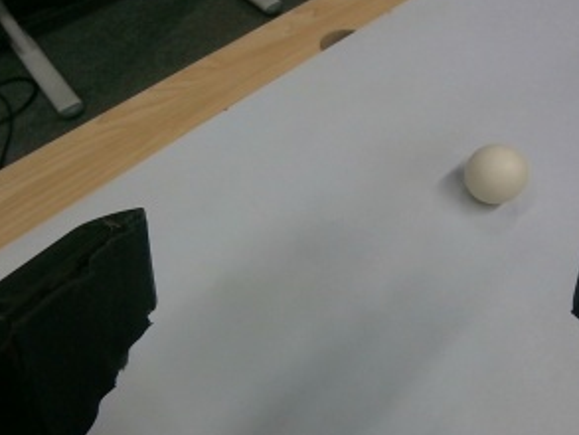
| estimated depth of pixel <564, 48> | 367 mm. |
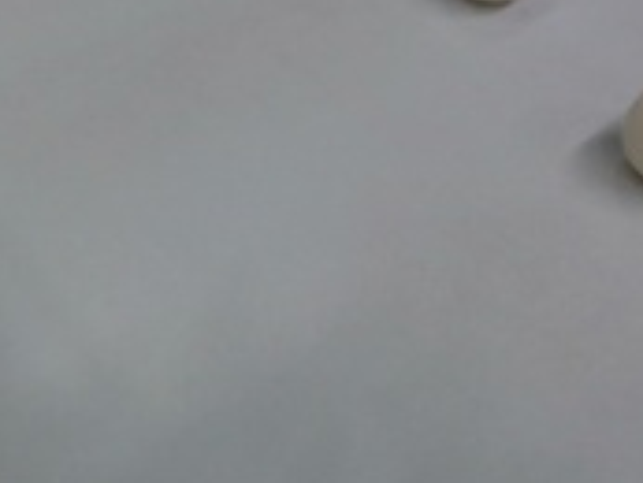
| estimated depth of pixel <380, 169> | 312 mm. |
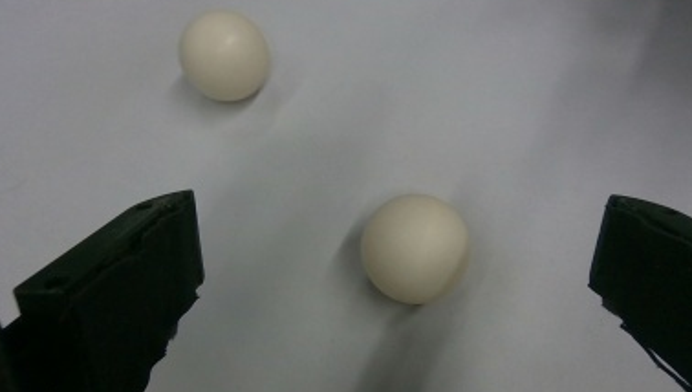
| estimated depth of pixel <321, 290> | 162 mm. |
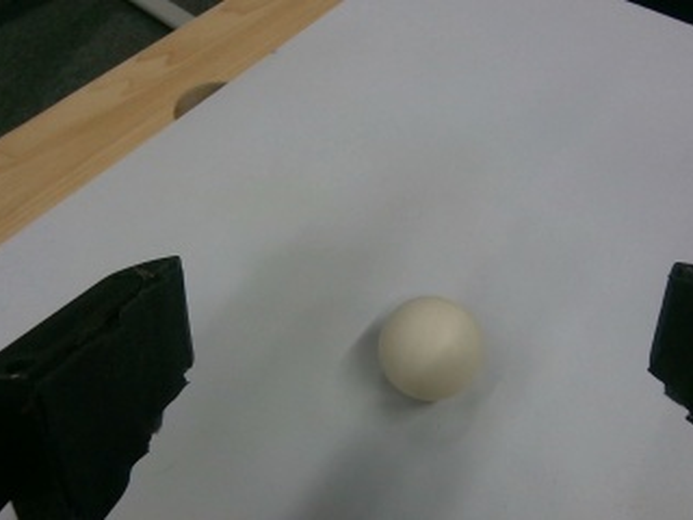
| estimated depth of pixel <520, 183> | 249 mm. |
